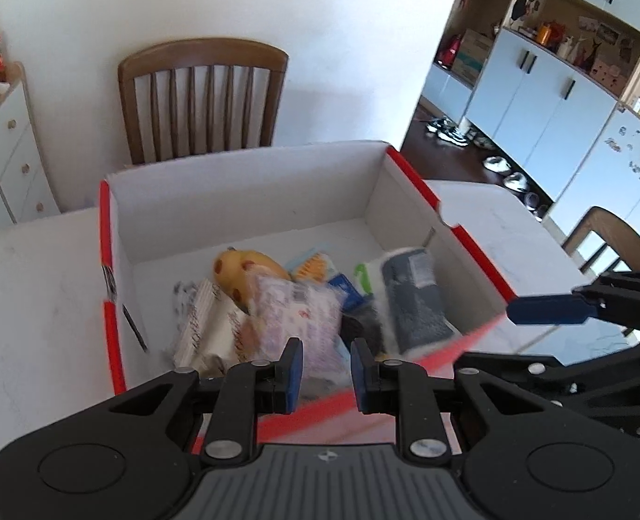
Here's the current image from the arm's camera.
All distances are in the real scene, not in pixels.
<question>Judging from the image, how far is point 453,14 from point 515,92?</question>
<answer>About 3.2 ft, straight-line.</answer>
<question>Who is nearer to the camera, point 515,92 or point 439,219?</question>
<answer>It's point 439,219.</answer>
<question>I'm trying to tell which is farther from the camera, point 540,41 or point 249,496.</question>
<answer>Point 540,41 is deeper.</answer>
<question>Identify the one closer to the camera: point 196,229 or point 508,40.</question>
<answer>It's point 196,229.</answer>
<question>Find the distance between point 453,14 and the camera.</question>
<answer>Its depth is about 7.1 ft.</answer>
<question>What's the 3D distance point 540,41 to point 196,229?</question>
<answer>Around 8.3 ft.</answer>
